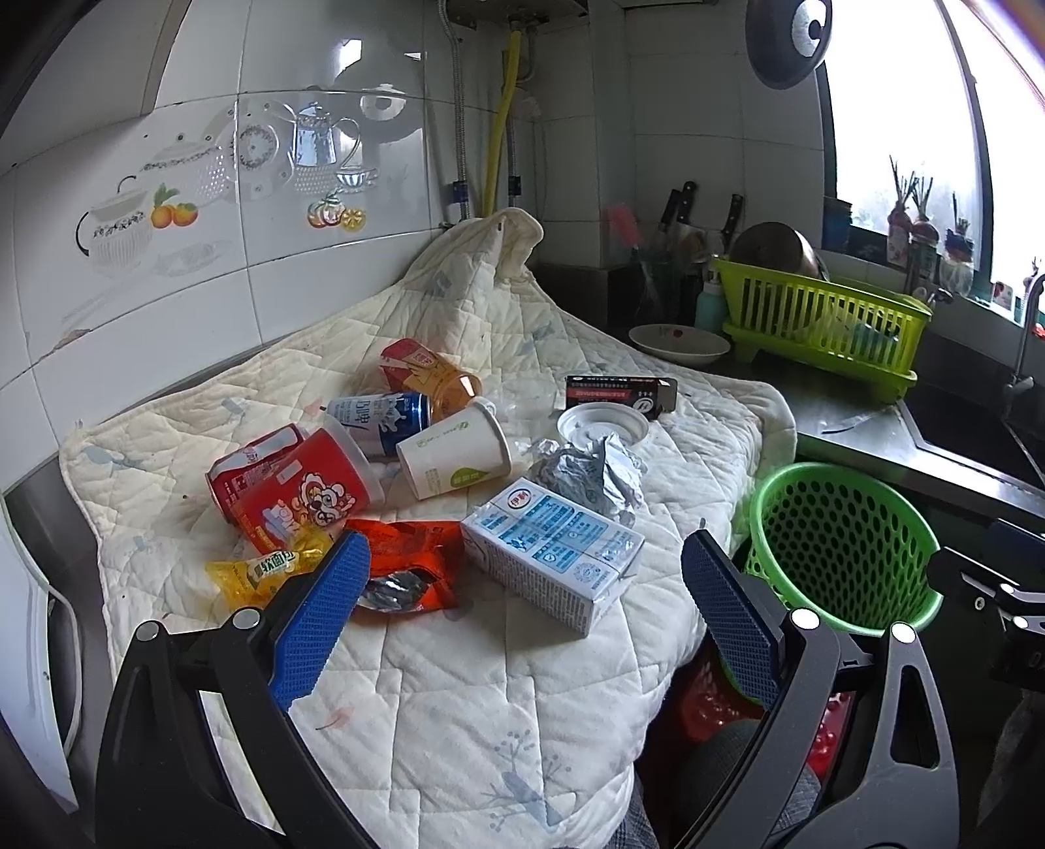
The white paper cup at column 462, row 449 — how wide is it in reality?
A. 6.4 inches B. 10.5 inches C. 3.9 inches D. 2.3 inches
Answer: D.
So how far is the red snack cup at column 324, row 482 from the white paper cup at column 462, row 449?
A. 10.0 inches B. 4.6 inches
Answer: B.
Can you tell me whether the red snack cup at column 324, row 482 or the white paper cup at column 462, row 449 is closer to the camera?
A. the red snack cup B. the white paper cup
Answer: A.
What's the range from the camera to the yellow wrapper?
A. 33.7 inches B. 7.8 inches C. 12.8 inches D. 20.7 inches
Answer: B.
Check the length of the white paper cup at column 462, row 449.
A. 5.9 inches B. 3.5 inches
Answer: B.
